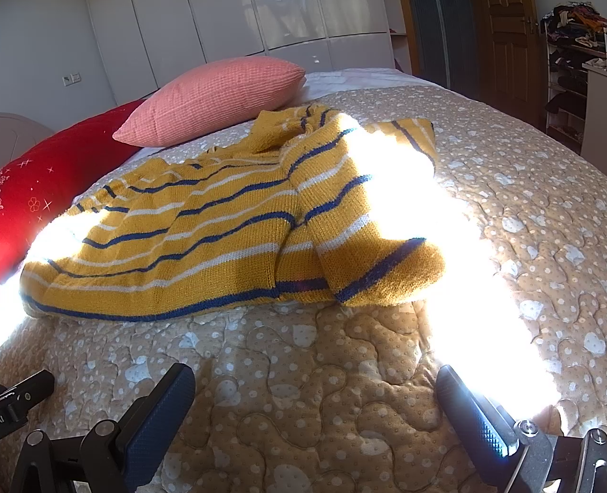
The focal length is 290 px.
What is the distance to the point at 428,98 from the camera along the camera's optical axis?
0.45 metres

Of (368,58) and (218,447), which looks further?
(368,58)

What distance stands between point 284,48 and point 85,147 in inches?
63.64

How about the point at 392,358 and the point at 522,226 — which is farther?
the point at 522,226

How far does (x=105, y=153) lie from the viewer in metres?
0.66

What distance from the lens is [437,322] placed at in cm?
11.7

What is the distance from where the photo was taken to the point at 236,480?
0.265ft

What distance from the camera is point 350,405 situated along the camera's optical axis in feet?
0.32

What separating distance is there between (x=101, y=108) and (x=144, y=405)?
100.05 inches

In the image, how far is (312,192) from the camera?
14.8cm

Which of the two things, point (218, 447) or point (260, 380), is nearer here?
point (218, 447)

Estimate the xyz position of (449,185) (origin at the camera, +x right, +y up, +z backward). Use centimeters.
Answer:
(10.9, 4.9, -19.9)

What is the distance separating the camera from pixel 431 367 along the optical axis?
101mm

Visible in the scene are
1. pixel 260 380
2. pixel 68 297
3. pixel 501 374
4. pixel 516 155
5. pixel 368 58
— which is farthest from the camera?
pixel 368 58

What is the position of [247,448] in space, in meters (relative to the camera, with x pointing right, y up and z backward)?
(-0.023, -0.077, -0.091)

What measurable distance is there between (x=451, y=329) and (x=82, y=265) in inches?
11.12

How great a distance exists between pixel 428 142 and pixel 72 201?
73.1 cm

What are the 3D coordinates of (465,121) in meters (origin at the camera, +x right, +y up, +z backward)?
(0.209, 0.172, -0.318)

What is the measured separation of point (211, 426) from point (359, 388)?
0.210 feet

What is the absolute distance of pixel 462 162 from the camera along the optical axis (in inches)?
8.80

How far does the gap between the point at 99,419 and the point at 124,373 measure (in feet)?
0.11

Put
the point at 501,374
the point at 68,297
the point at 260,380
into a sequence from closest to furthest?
the point at 501,374, the point at 260,380, the point at 68,297

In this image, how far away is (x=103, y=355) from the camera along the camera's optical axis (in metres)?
0.15
